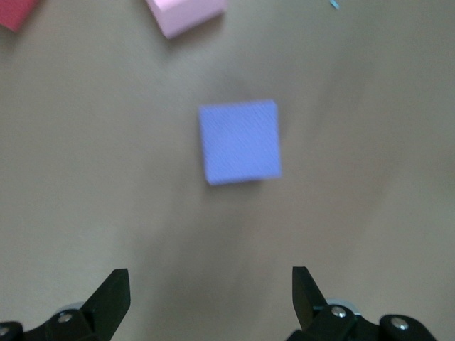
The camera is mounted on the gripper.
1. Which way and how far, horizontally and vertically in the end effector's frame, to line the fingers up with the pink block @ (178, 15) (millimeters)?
left by 29mm; up by 176mm
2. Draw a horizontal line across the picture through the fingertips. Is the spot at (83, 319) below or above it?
below
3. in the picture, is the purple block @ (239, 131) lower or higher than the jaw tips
higher
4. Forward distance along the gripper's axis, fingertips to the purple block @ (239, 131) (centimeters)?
approx. 6.3cm
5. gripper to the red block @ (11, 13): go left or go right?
left
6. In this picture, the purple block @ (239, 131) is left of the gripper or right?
right
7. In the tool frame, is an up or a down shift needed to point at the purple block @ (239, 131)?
up
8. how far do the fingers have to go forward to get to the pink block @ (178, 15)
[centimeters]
approx. 7.3cm
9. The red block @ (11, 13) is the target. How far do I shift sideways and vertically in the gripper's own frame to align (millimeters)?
left by 164mm; up by 179mm
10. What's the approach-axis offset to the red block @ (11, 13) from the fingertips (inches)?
approx. 3.2in
